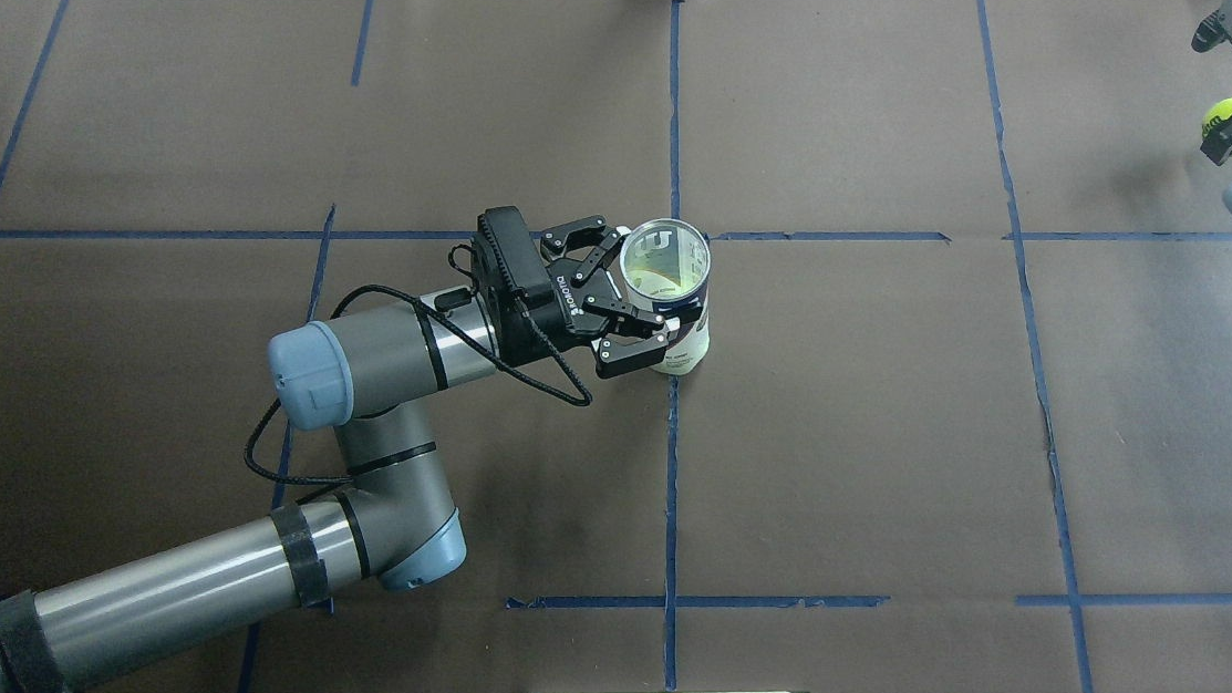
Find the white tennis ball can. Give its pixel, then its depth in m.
(666, 262), 0.740 m
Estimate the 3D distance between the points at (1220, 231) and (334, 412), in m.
0.952
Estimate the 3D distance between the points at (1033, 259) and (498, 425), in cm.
62.8
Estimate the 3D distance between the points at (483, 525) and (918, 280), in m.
0.544
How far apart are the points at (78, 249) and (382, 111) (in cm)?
37.2
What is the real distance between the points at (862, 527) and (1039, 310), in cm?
31.9
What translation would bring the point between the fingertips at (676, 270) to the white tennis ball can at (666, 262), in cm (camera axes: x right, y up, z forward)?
-1.1, 1.1, 5.4
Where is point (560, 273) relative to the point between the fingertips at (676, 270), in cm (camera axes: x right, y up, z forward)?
-9.6, -0.6, -3.8
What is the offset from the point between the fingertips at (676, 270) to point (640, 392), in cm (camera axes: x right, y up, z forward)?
-4.2, -12.0, 14.4
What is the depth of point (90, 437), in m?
0.803
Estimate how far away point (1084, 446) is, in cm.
81.5
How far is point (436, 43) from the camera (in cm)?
98.8
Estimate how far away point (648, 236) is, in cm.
69.2
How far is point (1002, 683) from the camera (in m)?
0.732
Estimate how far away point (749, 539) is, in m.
0.780
